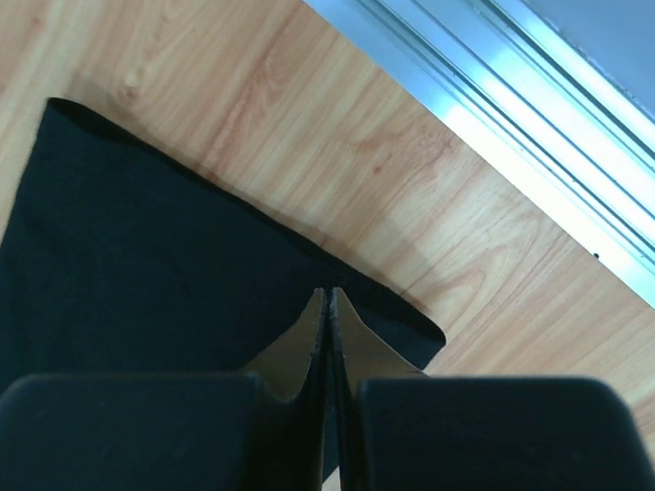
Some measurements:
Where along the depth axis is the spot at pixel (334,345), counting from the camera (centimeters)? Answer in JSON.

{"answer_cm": 9.8}

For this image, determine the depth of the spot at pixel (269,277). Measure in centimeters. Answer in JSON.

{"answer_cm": 21.8}

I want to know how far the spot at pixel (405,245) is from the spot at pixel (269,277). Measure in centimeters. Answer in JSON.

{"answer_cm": 6.9}

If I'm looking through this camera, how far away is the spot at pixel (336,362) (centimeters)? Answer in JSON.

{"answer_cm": 8.8}

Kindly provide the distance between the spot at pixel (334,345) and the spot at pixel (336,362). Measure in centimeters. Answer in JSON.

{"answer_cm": 1.0}

